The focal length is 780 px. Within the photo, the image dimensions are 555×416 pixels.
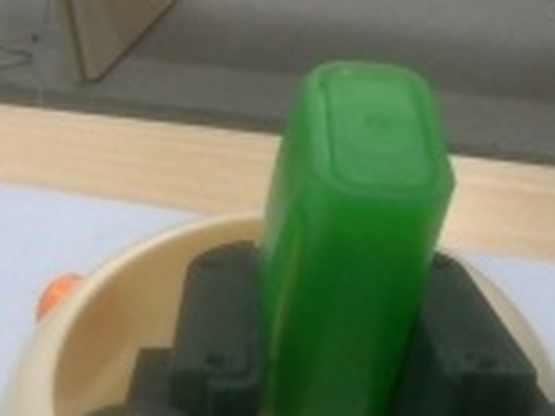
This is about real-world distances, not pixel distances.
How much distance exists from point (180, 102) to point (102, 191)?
4.701ft

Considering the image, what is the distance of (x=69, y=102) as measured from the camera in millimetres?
1764

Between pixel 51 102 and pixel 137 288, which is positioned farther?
pixel 51 102

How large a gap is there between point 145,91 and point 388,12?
2.451 feet

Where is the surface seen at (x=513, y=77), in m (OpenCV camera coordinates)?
(0.562, -0.310, 1.904)

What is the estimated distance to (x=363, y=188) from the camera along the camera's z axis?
0.075 m

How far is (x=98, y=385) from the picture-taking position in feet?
0.471

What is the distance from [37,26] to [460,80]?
1.094m

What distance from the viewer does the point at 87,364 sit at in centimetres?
14.3

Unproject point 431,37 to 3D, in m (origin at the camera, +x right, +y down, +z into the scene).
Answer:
(0.395, -0.436, 2.055)

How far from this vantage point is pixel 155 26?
82.07 inches

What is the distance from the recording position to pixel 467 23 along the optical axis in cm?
212.5

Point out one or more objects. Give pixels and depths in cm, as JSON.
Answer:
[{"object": "green-capped tube", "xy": [352, 274], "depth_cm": 7.9}, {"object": "cream bowl", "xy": [98, 364], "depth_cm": 14.6}]

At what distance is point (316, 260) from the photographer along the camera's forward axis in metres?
0.079

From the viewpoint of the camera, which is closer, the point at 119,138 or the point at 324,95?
the point at 324,95

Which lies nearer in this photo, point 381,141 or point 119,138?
point 381,141

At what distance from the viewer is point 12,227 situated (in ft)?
1.074
